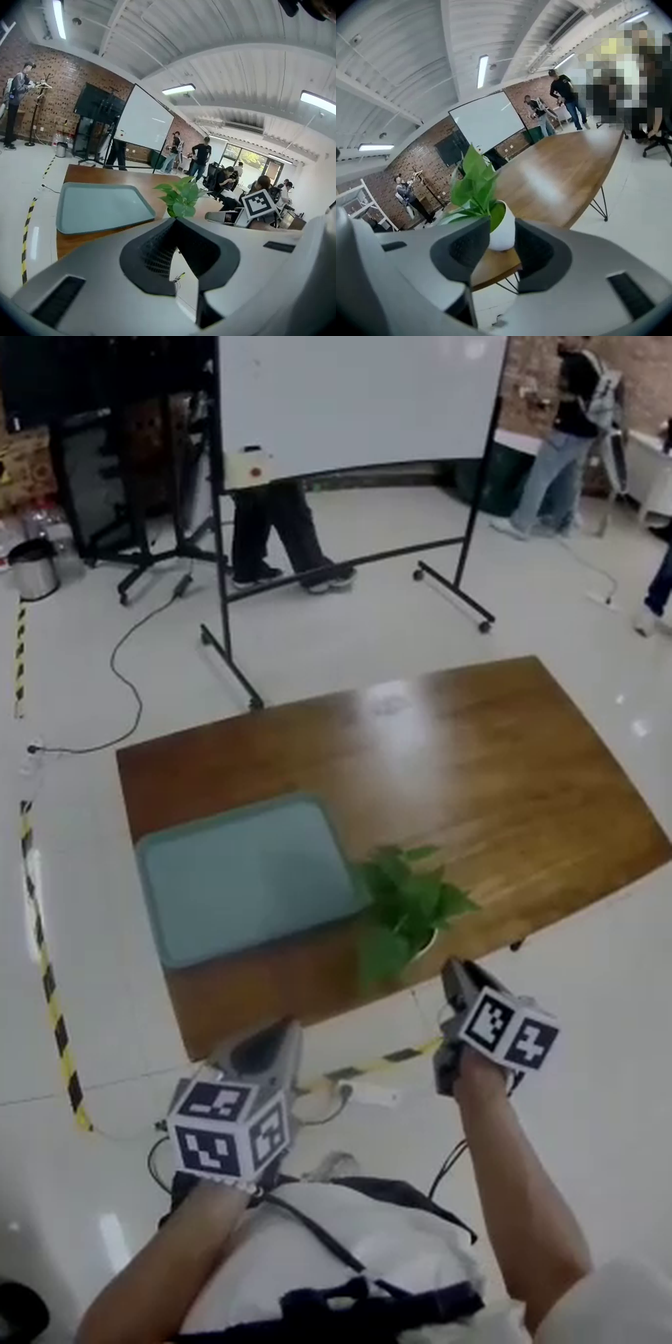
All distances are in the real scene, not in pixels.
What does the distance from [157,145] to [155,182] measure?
156.9cm

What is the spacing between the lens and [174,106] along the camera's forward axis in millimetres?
3879

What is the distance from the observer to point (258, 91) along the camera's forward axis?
4.572ft

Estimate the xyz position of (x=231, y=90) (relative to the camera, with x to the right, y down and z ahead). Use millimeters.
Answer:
(1612, -2020, 1866)

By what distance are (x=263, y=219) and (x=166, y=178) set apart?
84.0cm

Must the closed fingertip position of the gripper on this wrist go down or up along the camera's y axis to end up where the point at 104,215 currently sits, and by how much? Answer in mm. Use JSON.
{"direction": "down", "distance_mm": 115}

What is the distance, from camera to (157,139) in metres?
2.116

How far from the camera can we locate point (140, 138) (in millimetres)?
1793

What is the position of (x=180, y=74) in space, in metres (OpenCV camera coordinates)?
(0.268, -2.517, 2.057)

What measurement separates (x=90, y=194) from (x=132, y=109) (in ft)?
4.903

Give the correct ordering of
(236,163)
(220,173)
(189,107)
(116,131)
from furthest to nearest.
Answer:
1. (236,163)
2. (189,107)
3. (220,173)
4. (116,131)

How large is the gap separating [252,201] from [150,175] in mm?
769

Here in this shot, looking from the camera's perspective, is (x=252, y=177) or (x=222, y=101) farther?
(x=252, y=177)

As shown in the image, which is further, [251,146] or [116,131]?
[251,146]

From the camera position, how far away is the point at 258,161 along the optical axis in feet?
12.902

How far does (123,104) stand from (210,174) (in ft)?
10.296

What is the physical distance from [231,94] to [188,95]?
1.244 m

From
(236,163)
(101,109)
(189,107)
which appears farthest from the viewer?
(236,163)

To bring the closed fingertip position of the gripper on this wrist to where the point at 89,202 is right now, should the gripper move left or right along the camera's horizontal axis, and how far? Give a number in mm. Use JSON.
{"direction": "left", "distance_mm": 318}

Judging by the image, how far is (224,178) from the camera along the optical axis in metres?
2.336

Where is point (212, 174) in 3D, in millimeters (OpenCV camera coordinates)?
(1315, 187, 2728)

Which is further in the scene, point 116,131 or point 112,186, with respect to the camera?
point 116,131

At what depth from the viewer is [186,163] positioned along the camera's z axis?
17.434ft

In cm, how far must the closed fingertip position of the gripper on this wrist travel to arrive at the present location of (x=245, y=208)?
18.5

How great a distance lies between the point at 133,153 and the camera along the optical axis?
3.572 meters

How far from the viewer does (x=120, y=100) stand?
209.9cm

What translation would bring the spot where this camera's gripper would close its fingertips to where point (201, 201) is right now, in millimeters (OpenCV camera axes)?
(234, 211, 608)
